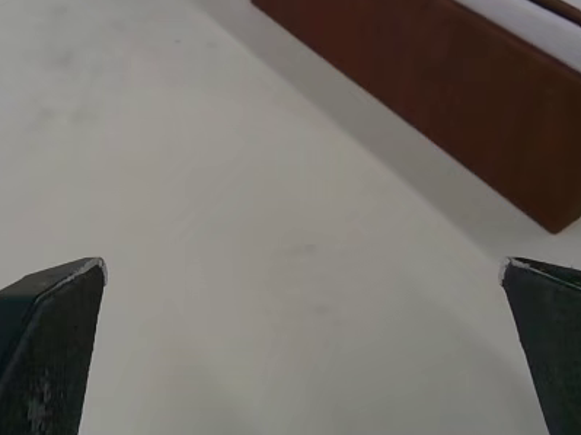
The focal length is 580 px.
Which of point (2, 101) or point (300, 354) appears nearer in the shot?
point (300, 354)

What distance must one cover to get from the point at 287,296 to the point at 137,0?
0.598ft

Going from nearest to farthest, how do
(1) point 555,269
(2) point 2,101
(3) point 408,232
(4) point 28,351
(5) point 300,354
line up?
(4) point 28,351
(1) point 555,269
(5) point 300,354
(3) point 408,232
(2) point 2,101

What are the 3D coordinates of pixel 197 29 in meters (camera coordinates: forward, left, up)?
(0.259, 0.042, 0.085)

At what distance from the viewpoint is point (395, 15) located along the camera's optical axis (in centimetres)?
19.5

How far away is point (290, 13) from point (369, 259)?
121 millimetres

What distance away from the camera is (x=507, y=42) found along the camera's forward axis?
165 millimetres

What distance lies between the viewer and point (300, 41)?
0.814ft

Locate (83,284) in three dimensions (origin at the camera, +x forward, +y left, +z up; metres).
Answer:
(0.087, 0.032, -0.010)

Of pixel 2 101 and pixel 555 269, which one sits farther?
pixel 2 101

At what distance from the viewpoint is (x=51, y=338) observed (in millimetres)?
72

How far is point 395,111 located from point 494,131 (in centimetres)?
4.5

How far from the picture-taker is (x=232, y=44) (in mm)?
252

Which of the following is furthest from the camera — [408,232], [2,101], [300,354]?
[2,101]

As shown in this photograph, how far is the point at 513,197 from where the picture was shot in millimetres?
189

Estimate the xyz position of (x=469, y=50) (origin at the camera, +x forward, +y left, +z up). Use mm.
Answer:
(176, -54, 51)

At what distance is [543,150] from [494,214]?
1.07 inches

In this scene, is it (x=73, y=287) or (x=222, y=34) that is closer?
(x=73, y=287)

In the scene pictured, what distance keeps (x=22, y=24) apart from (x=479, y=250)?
9.13 inches

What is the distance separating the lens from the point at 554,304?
0.09 m

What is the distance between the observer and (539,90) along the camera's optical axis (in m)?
0.16

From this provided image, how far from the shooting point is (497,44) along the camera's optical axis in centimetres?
16.8

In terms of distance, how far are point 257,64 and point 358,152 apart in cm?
6.5
